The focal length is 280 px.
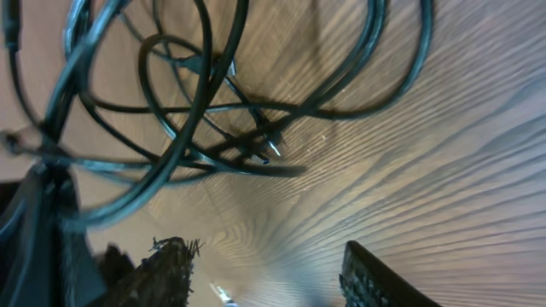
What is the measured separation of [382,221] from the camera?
0.688 feet

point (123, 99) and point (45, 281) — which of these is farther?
point (123, 99)

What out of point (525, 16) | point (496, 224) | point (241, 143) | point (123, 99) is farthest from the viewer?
point (123, 99)

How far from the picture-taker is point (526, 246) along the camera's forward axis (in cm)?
15.0

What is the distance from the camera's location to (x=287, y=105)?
20.0cm

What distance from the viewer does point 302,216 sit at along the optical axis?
279 mm

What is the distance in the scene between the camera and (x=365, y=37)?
138 mm

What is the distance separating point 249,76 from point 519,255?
20.1 centimetres

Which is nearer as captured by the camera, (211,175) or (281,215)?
(281,215)

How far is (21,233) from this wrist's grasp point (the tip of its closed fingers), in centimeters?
10.6

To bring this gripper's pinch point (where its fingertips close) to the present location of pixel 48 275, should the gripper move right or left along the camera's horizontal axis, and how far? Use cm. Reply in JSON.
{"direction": "left", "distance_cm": 9.5}

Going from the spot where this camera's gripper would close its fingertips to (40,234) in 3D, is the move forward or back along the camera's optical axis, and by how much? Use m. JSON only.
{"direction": "forward", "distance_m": 0.020}

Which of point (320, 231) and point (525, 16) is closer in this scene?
point (525, 16)

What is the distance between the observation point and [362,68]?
0.149 meters

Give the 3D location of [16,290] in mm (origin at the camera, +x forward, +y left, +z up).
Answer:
(113, 104, -57)

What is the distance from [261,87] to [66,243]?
14.8 centimetres

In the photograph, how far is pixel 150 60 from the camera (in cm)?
28.4

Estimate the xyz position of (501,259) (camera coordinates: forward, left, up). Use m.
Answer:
(0.165, -0.138, -0.064)

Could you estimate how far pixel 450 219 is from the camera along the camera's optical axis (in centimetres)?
17.1

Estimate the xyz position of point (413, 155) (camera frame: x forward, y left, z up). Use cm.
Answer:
(16.1, -8.3, -0.2)

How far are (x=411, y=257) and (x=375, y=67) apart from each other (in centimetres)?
15.3

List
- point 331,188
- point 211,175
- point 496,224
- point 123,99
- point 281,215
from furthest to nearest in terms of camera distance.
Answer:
point 123,99 → point 211,175 → point 281,215 → point 331,188 → point 496,224

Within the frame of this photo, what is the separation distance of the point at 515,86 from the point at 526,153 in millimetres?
34

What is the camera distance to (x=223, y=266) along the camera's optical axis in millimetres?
638

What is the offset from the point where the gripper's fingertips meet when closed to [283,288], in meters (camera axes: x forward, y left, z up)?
(0.361, -0.022, -0.191)

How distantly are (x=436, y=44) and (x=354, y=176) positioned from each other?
0.104 metres

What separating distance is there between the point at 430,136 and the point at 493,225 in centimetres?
6.4
